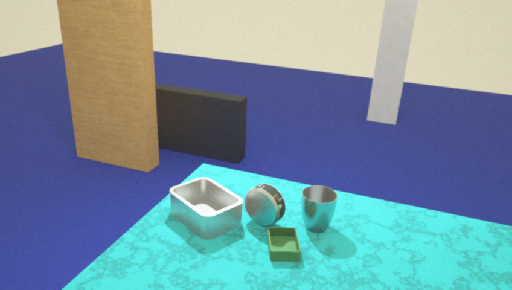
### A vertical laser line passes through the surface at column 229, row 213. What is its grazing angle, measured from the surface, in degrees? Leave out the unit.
0

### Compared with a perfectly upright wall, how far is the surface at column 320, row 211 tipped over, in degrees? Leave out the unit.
3

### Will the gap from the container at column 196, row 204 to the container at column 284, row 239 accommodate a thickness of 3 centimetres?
yes

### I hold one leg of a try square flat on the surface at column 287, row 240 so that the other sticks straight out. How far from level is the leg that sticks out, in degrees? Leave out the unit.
90

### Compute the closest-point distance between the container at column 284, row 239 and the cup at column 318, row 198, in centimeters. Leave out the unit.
3

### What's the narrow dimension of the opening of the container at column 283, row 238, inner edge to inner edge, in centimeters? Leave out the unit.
5

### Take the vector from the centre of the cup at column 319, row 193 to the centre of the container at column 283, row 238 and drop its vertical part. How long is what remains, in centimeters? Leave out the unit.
11

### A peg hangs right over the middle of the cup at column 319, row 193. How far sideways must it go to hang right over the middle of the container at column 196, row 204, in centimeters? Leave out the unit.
23

